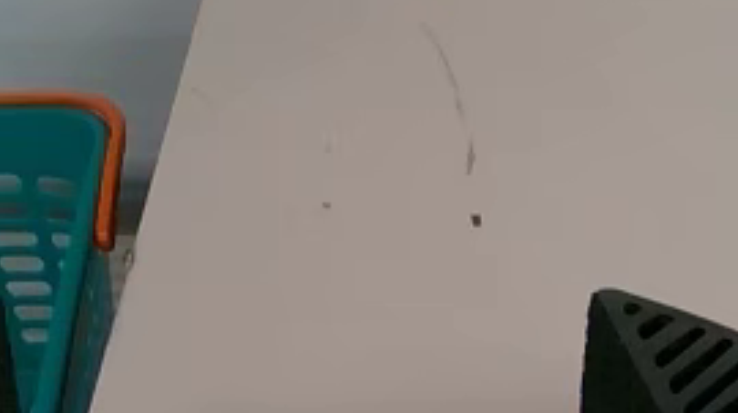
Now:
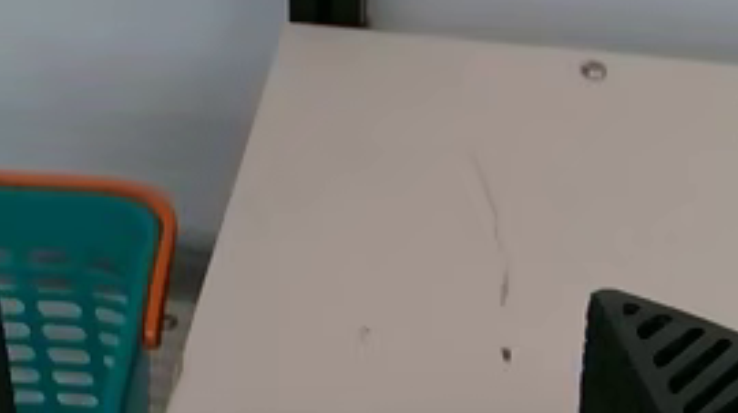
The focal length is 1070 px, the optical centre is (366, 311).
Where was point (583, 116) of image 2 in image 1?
out of view
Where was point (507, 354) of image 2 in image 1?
[476, 224]
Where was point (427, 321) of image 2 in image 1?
[391, 197]
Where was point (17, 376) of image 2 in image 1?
out of view
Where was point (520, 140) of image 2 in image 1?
[479, 16]
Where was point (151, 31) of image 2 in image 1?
out of view
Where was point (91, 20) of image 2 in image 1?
out of view
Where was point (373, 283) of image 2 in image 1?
[331, 164]
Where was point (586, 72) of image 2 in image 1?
out of view
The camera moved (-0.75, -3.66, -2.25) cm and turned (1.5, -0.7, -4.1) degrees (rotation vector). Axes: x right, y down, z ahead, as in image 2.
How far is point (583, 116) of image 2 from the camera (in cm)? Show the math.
In image 1: out of view, so can't triangulate
Depth ≈ 54.0 cm
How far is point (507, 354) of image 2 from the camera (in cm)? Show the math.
In image 1: (476, 224)
Lens distortion: small
With the camera's turn undone = (476, 224) rotated by (-1.5, 0.7, 4.1) degrees = (494, 261)
Shift in y = 261 − 354 = -93 px
Pixels from centre = 261 − 311 = -50 px
Depth = (focal length × move down − pixels from centre × move ahead) ÷ shift = (1070 × (-3.66) − (-50) × (-2.25)) ÷ (-93) = (-3916.2 − 112.5) ÷ (-93) = -4028.7 ÷ (-93) = 43.3 cm
